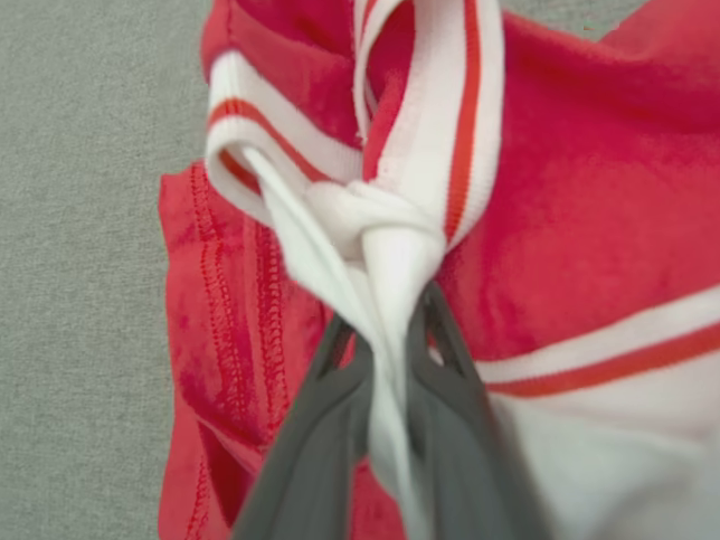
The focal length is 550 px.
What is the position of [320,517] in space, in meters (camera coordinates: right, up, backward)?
(-0.004, -0.028, -0.064)

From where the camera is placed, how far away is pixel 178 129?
0.760 feet

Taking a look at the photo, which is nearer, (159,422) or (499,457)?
(499,457)

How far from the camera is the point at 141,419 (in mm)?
198

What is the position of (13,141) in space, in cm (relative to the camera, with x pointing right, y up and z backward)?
(-17.8, 6.6, -28.1)

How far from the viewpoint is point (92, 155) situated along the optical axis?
0.818 feet

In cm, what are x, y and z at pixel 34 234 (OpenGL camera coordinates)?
(-14.6, 1.6, -24.8)

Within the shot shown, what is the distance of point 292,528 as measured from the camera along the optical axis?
62 millimetres

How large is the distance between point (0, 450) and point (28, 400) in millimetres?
24

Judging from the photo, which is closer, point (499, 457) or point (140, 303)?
point (499, 457)

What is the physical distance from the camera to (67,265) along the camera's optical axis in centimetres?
23.3

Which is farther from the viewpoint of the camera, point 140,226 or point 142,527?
point 140,226

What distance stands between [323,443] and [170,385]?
0.139 m

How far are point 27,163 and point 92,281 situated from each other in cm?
9.1

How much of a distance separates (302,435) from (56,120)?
0.263 m

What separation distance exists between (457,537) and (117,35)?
11.49 inches

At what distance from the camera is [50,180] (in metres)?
0.256

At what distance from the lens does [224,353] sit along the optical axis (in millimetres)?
167

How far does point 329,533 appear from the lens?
0.204 ft

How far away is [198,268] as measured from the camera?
0.179 meters

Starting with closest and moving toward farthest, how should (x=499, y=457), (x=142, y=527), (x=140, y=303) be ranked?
(x=499, y=457) < (x=142, y=527) < (x=140, y=303)

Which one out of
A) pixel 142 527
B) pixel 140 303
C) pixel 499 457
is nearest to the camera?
pixel 499 457
